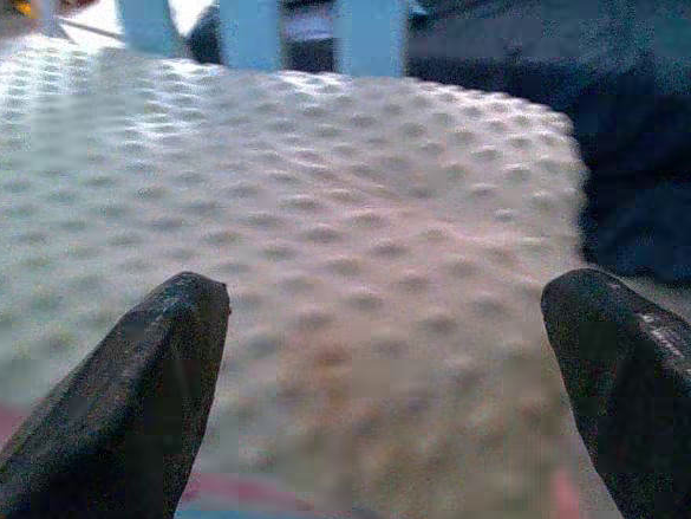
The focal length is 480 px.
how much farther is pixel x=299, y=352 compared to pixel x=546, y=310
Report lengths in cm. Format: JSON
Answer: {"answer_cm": 3.2}
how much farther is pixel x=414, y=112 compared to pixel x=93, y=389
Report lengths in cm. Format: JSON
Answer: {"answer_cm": 15.5}
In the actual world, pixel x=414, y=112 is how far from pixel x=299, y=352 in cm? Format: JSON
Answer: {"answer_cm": 13.3}
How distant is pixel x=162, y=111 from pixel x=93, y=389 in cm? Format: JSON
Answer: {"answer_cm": 20.1}
